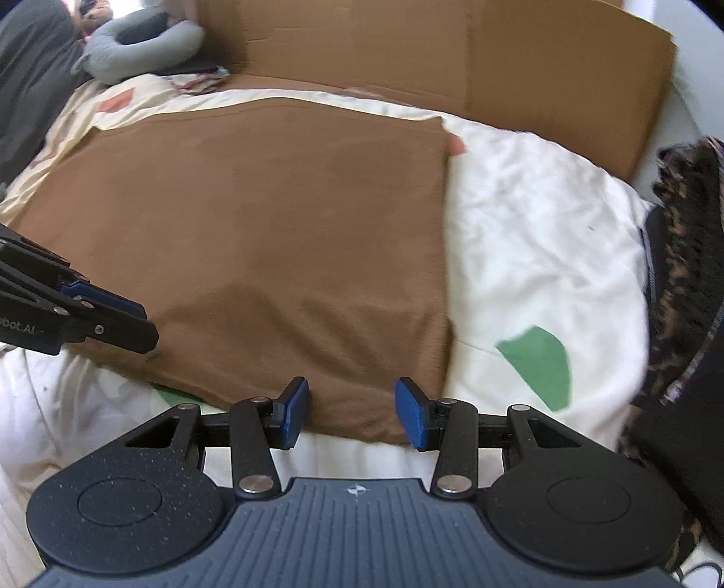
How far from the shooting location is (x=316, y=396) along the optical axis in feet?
0.527

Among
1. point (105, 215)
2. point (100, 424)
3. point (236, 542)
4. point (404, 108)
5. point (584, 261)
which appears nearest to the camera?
point (236, 542)

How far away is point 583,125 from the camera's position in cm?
28.7

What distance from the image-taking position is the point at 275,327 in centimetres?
18.4

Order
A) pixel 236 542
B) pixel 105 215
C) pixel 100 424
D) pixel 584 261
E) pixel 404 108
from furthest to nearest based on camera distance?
1. pixel 404 108
2. pixel 105 215
3. pixel 584 261
4. pixel 100 424
5. pixel 236 542

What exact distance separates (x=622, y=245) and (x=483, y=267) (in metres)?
0.146

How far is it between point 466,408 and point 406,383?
1.38 inches

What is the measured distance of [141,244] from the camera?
0.233 meters

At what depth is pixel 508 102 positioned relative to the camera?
33.3 cm

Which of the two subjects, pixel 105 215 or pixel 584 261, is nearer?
pixel 584 261

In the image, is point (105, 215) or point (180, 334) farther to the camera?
point (105, 215)

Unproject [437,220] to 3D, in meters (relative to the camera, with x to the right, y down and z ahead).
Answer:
(0.053, -0.062, 0.228)

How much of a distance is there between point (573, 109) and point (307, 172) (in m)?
0.310

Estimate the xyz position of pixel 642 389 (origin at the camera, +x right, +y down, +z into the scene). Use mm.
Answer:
(167, 48, 145)

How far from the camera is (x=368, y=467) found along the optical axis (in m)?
0.146

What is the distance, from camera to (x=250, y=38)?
19.80 inches

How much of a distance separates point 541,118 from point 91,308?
18.16 inches

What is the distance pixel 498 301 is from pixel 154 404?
213 mm

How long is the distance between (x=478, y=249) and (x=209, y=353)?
0.613 feet

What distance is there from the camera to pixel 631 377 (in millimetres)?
154

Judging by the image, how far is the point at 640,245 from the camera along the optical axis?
221 millimetres

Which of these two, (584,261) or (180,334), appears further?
(584,261)

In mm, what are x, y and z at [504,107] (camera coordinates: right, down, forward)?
(179, -252, 342)
